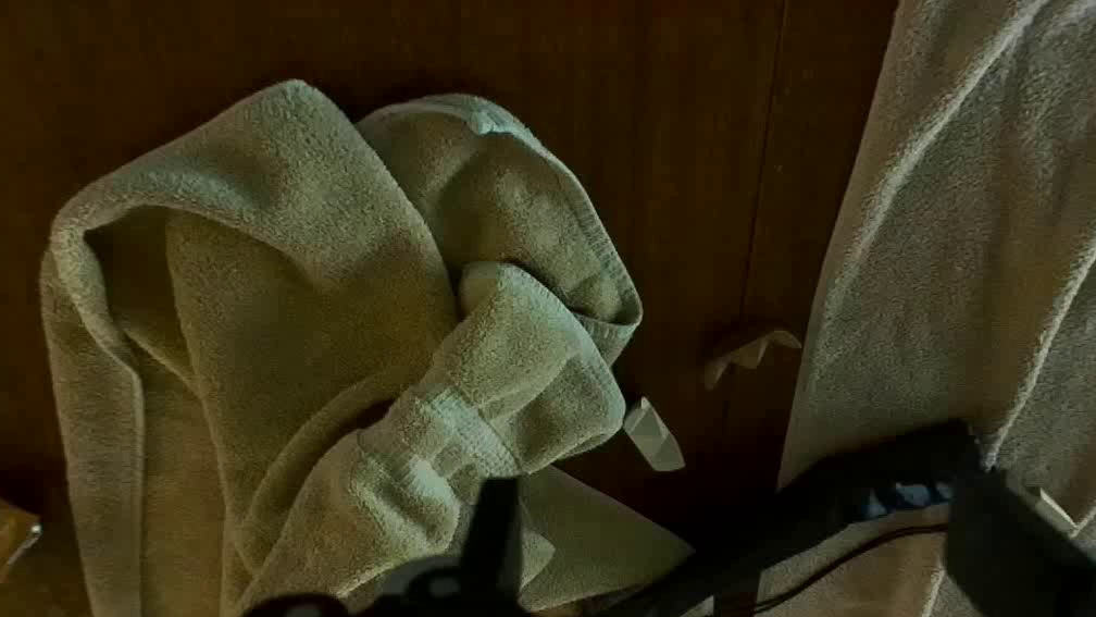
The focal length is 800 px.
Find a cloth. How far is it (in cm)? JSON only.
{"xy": [344, 306], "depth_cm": 53.5}
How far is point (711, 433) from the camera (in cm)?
65.8
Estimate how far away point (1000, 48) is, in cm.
47.9
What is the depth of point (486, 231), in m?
0.52
